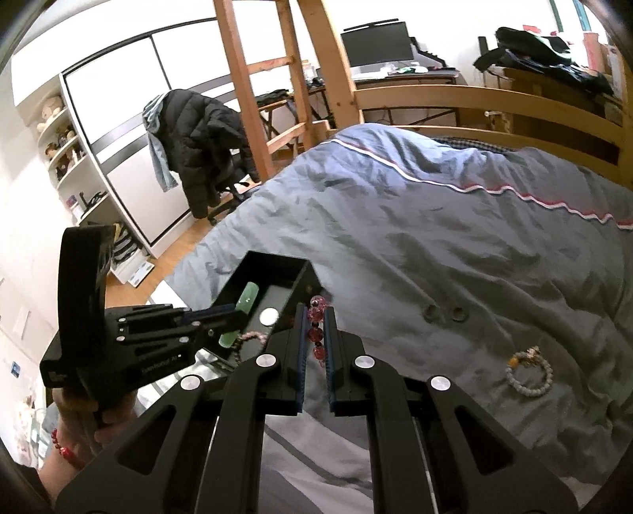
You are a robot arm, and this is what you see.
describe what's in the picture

A bedroom seen past black gripper jaws holding a red beaded bracelet over a bed with grey bedding, with an open black box, a wooden bed frame, a wardrobe and a desk with a monitor around it.

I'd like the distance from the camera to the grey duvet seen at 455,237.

34.1 centimeters

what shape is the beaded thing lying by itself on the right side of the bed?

A ring, roughly circular

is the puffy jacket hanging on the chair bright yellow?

No, it's black.

